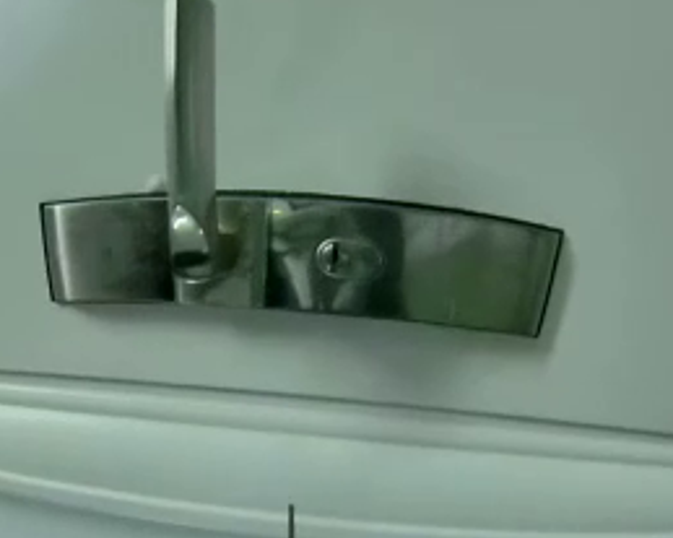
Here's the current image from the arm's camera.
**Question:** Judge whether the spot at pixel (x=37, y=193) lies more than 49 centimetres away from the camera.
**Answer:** no

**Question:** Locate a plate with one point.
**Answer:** (x=302, y=261)

